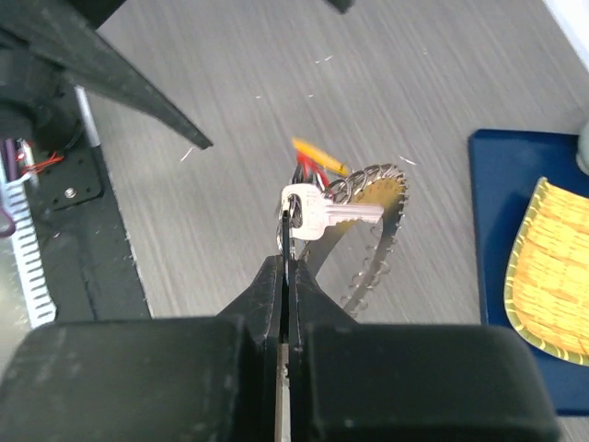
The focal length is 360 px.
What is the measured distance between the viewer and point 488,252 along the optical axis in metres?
0.46

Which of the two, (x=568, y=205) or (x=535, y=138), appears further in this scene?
(x=535, y=138)

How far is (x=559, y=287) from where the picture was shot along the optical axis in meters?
0.45

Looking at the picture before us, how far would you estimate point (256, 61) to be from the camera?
50.5cm

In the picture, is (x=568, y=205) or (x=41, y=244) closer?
(x=41, y=244)

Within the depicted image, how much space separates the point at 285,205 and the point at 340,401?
12.7cm

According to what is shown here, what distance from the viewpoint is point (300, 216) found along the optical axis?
15.5cm

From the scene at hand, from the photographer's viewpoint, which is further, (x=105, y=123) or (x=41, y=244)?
(x=105, y=123)

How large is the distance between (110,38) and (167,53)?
8.2 cm

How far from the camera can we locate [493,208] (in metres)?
0.47

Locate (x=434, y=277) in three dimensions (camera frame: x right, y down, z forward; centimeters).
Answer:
(17.4, 7.2, 45.1)

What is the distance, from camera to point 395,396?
0.03 meters

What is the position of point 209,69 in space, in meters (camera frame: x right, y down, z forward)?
(-0.120, -0.210, 0.498)

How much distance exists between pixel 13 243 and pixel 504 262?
0.61m

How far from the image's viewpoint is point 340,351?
33mm

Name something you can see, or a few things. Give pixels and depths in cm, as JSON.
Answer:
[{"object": "larger silver key", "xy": [324, 211], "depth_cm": 15.5}]

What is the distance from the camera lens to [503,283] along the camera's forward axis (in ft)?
1.49

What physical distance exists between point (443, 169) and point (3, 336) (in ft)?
1.88
